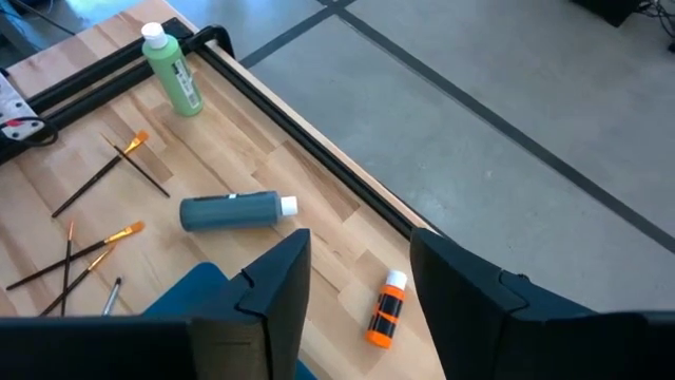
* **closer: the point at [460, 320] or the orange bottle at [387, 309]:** the point at [460, 320]
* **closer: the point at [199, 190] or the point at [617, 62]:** the point at [199, 190]
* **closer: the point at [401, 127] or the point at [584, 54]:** the point at [401, 127]
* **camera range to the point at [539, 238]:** 1.47 m
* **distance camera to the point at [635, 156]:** 1.69 m
